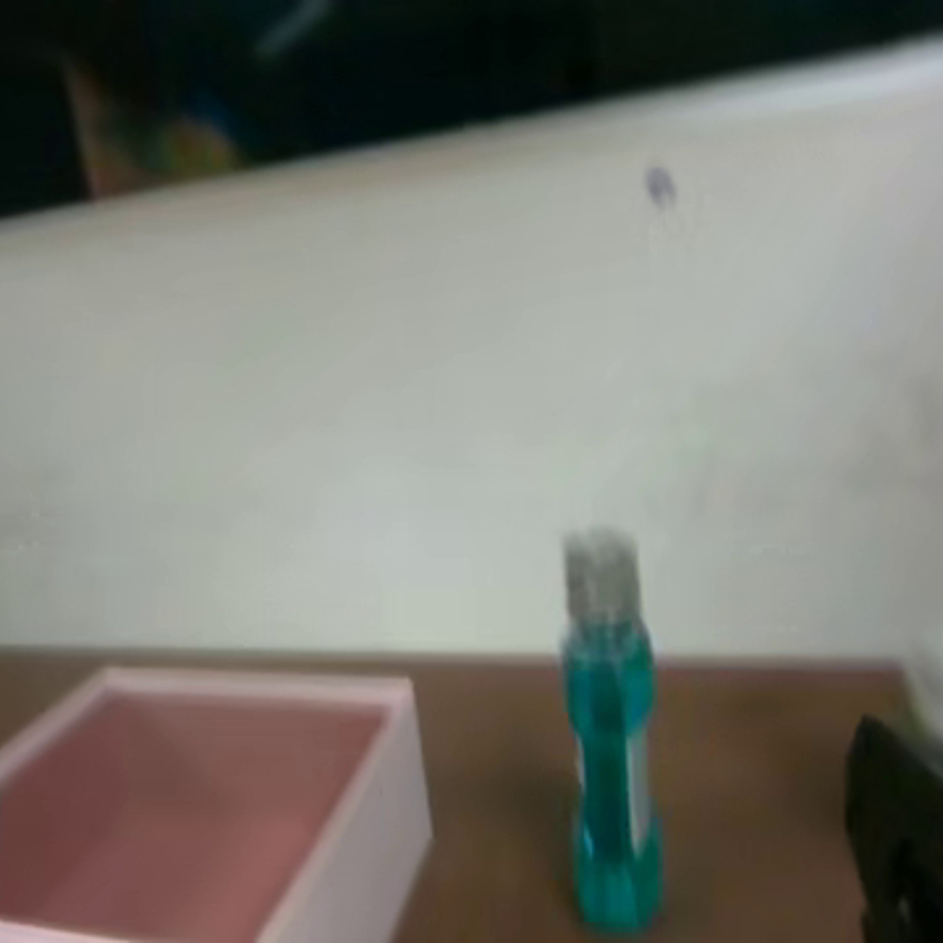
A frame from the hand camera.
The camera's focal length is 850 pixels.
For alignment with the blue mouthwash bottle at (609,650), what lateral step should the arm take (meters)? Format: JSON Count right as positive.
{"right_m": 0.097}
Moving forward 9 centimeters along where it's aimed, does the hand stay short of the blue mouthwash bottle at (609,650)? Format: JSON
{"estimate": true}
